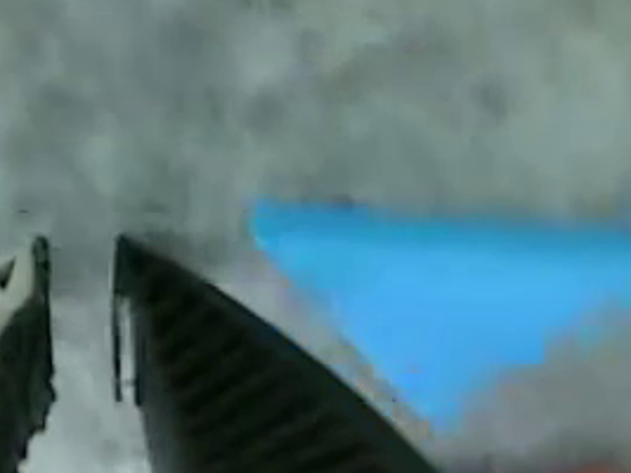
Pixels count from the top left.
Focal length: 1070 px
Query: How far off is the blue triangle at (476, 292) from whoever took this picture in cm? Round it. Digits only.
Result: 13
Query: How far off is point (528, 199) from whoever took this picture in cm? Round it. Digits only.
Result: 13
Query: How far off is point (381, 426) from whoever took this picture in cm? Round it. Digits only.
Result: 10
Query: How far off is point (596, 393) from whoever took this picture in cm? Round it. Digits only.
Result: 15
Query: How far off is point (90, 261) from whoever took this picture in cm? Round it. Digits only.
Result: 12
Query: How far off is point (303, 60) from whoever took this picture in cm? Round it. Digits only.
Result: 11
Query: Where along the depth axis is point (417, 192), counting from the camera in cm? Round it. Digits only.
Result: 13
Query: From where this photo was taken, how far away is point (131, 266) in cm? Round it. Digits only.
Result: 12
